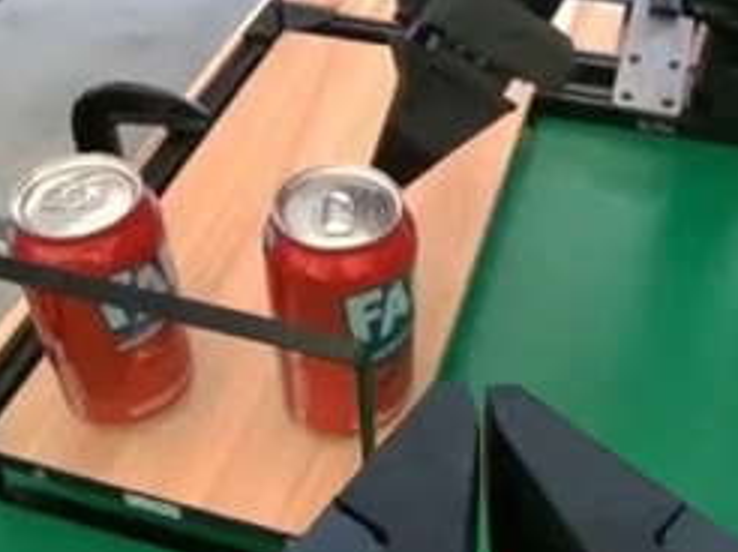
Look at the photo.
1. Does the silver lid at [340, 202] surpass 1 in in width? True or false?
true
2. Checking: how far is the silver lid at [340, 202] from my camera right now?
40.8 cm
